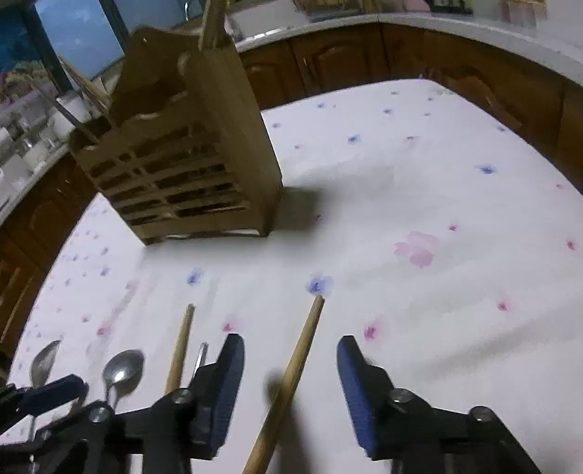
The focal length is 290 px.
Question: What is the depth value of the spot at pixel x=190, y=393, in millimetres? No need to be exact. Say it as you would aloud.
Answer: Seventy-five millimetres.

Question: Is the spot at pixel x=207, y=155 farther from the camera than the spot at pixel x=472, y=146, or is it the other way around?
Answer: The spot at pixel x=472, y=146.

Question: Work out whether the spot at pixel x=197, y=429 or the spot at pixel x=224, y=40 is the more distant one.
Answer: The spot at pixel x=224, y=40.

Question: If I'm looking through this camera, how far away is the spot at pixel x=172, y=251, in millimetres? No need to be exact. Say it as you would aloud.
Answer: Two hundred twenty-nine millimetres.

